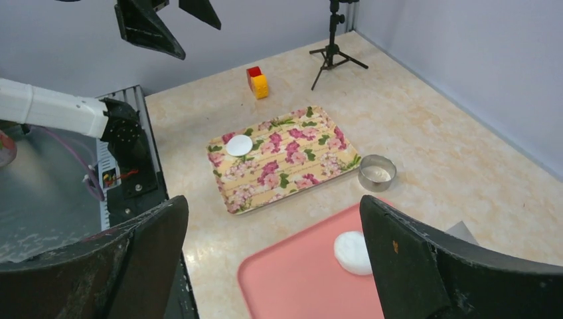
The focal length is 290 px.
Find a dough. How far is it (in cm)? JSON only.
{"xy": [350, 249], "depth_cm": 45.9}
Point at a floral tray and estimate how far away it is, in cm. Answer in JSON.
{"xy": [303, 153], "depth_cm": 63.5}
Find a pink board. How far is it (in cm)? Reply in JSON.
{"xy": [298, 286], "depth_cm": 46.2}
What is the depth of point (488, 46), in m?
0.61
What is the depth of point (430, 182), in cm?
57.0
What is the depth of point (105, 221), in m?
0.56
